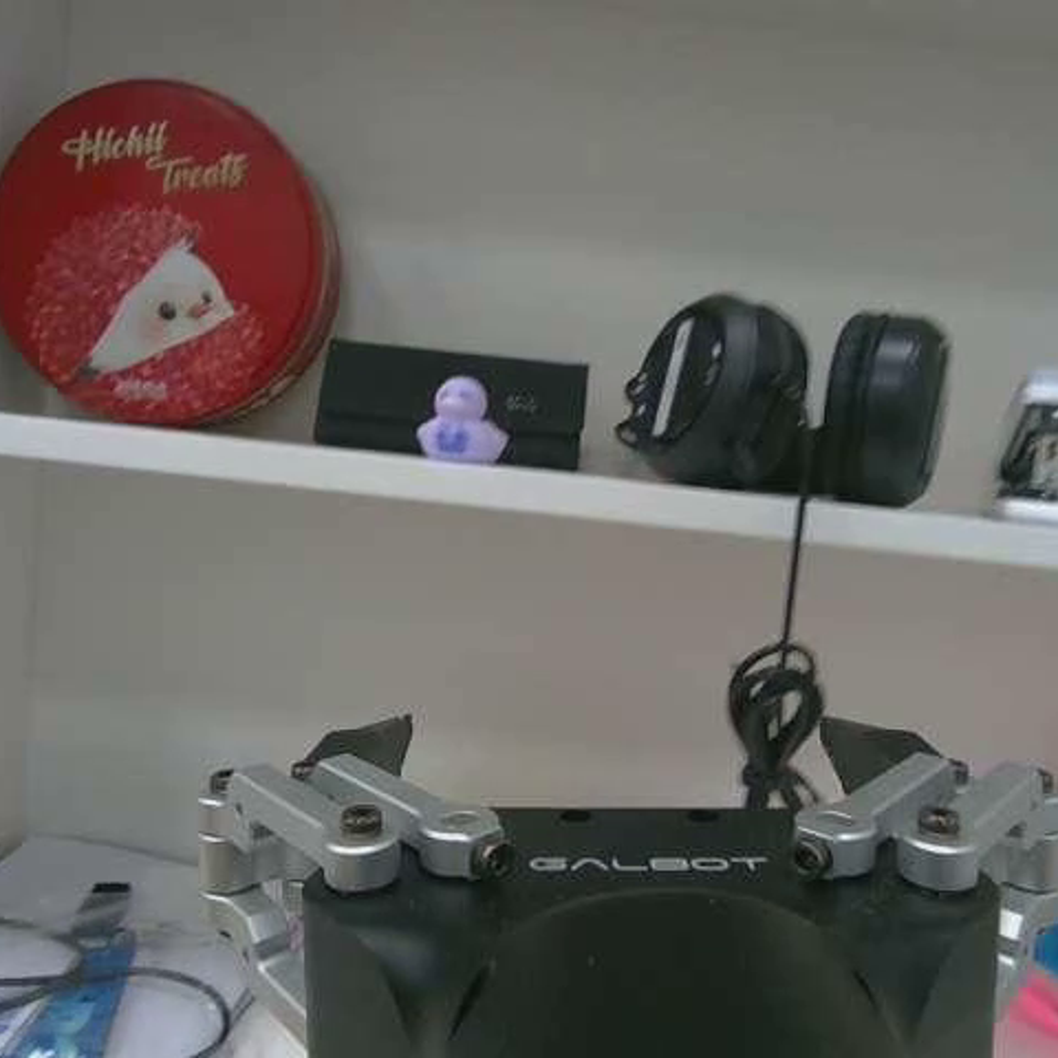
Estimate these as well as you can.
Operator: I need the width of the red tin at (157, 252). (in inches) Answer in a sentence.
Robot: The red tin at (157, 252) has a width of 8.7in.
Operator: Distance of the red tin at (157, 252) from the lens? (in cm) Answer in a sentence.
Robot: In this image, the depth of the red tin at (157, 252) is roughly 54.1cm.
